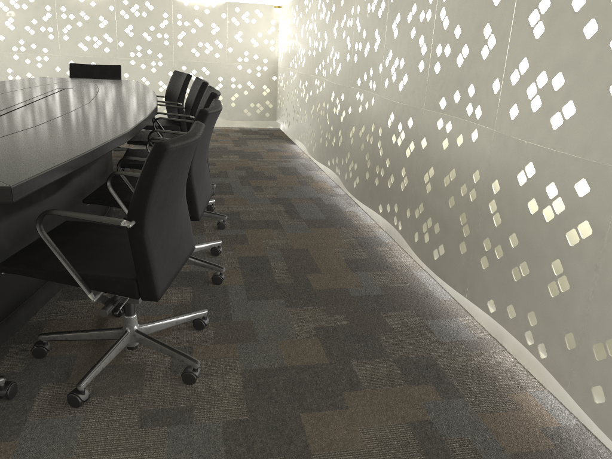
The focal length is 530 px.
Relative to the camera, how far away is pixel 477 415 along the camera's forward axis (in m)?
1.56

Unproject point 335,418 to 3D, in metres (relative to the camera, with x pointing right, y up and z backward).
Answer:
(0.08, -0.54, -1.52)

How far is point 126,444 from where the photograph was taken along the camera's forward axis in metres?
1.38

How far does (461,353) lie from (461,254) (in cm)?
40

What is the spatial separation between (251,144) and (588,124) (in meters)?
4.35

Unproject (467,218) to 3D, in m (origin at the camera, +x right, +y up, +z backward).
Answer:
(0.62, 0.04, -2.04)

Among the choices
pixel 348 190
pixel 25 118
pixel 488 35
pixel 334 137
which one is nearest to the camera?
pixel 488 35

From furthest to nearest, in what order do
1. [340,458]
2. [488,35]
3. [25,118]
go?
[25,118] → [488,35] → [340,458]

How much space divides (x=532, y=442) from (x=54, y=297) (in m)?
1.78

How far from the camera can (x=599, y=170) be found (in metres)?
1.37

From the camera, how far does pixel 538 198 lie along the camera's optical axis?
1.60 metres

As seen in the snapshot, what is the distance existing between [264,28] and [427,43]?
4.12m

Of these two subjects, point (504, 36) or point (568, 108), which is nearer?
point (568, 108)

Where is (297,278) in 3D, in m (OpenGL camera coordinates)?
(-0.04, -0.22, -2.40)

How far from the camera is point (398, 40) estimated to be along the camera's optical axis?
2666 mm

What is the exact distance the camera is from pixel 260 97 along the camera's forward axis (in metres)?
6.31

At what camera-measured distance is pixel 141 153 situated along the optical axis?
9.56ft

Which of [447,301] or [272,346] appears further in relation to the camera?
[447,301]

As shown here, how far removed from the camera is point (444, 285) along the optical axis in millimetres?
2387

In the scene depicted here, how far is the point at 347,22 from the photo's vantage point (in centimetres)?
352

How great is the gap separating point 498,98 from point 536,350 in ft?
2.78

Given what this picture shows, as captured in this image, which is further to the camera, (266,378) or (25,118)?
(25,118)

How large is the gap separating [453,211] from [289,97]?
3765 millimetres
